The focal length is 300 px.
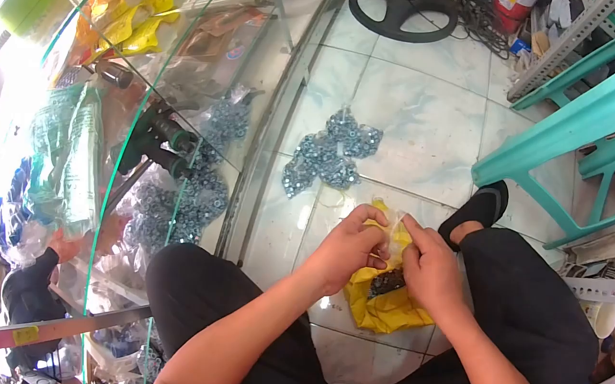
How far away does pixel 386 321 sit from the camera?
58.7 centimetres

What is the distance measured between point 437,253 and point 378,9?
0.96 metres

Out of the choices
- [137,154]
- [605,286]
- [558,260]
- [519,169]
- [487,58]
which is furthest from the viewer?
[487,58]

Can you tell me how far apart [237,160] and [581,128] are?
0.72 metres

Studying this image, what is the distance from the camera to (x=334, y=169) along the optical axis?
75.5 centimetres

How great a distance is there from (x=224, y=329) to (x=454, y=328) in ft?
0.92

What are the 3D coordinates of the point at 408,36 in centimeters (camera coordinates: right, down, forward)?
(31.9, -53.9, 85.5)

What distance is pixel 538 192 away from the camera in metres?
0.55

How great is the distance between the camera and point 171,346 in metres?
0.36

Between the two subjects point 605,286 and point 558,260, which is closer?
point 605,286

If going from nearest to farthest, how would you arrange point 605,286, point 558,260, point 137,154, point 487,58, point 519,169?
point 605,286 < point 137,154 < point 519,169 < point 558,260 < point 487,58

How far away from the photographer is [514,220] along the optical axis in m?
0.69

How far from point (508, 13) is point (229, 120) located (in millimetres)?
1054

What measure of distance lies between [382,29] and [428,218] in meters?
0.66

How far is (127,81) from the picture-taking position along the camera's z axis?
0.33 meters

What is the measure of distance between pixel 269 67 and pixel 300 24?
0.17 meters

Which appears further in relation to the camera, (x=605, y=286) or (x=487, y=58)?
(x=487, y=58)

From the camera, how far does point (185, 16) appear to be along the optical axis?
0.52 m

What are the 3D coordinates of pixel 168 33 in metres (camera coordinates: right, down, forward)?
(-0.200, -0.221, 0.331)

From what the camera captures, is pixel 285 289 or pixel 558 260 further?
pixel 558 260

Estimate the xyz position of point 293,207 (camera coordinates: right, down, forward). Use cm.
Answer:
(-3.6, 4.1, 77.5)

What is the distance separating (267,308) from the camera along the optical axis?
0.32 m

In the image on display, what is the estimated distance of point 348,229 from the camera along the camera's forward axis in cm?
36.7
